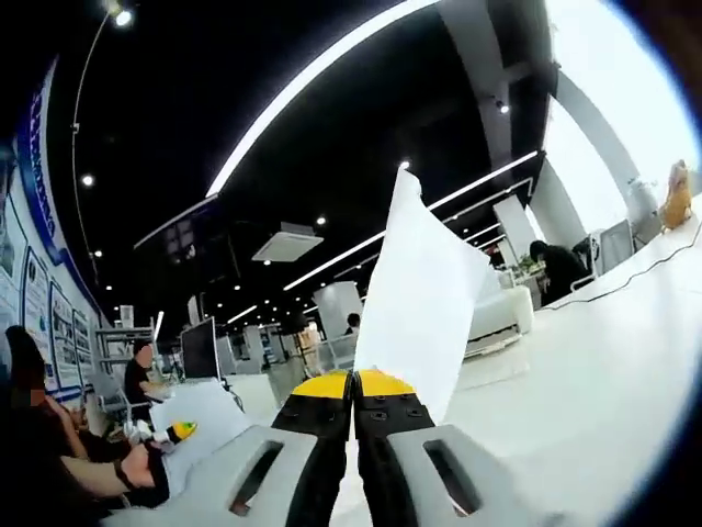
measured depth of the spot at pixel (212, 280) (m): 0.77
the spot at pixel (493, 107) distance from lens (m): 2.05
viewer distance to the spot at pixel (249, 191) (m): 2.61
d(the spot at pixel (253, 186), the spot at pixel (532, 280)) (m): 3.82
the spot at pixel (500, 416) depth (m): 0.25
